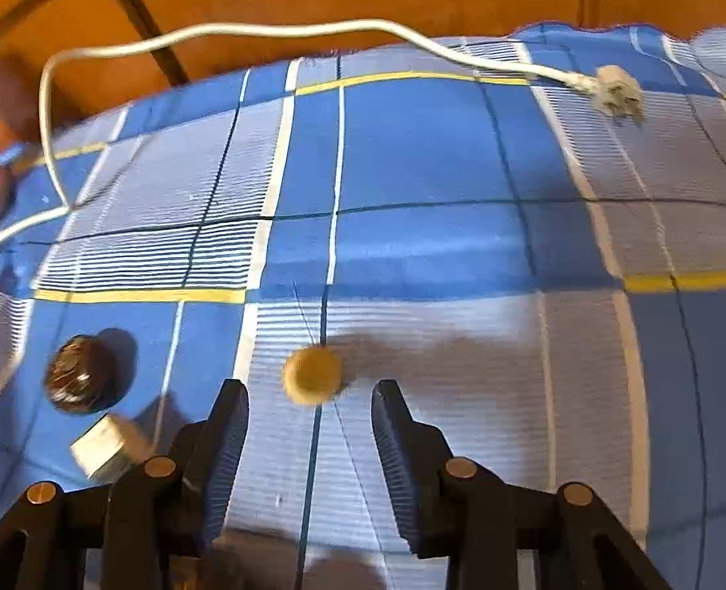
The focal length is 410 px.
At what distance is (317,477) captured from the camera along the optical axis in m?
0.146

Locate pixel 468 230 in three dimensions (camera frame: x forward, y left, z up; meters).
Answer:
(0.186, -0.050, 0.030)

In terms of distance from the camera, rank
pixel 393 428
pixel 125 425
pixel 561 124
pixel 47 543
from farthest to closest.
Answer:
1. pixel 561 124
2. pixel 125 425
3. pixel 393 428
4. pixel 47 543

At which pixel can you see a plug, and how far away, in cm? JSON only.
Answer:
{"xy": [613, 97], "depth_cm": 19.6}

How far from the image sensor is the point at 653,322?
14.8cm

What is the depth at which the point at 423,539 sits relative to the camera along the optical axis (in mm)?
68

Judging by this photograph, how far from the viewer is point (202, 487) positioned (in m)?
0.068

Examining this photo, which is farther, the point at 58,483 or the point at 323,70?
the point at 323,70

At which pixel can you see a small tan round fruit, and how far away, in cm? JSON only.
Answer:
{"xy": [310, 373], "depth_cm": 15.1}

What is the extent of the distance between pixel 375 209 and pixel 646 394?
0.156 metres

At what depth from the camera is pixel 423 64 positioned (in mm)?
245

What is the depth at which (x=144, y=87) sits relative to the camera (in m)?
0.320

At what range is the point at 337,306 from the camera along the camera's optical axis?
18.0cm

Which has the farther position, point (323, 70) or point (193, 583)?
point (323, 70)

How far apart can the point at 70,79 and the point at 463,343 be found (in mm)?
438

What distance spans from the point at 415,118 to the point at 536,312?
0.135m

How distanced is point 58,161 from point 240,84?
20.0cm

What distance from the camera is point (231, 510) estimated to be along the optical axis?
14.3 cm

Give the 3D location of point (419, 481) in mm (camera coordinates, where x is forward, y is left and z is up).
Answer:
(78, -13, -39)
